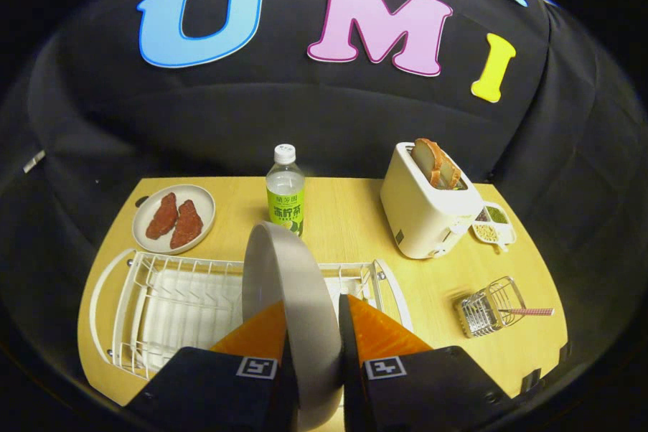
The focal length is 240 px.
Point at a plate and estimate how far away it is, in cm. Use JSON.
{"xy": [193, 192], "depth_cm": 49.3}
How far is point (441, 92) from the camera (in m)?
0.520
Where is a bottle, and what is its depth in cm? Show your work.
Pixel: (285, 176)
Opposite edges: (267, 190), (303, 190)
Apparent size = 303 - 267 = 36 px
True size ≈ 5.5 cm
Distance = focal length * true size / apparent size = 240 * 5.5 / 36 = 36.7 cm
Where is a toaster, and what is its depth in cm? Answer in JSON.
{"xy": [432, 212], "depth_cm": 33.9}
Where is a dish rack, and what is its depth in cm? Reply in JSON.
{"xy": [180, 298], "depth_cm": 30.9}
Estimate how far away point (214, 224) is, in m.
0.450
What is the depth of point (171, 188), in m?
0.485
